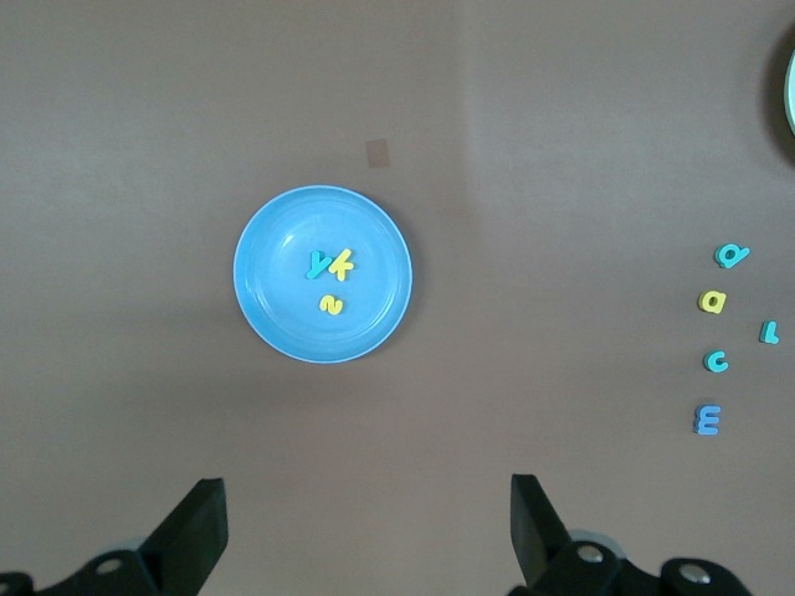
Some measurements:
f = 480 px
Input: In the real world, how wide is the blue plate at column 288, row 288? Measure in cm.
Output: 19.7 cm wide.
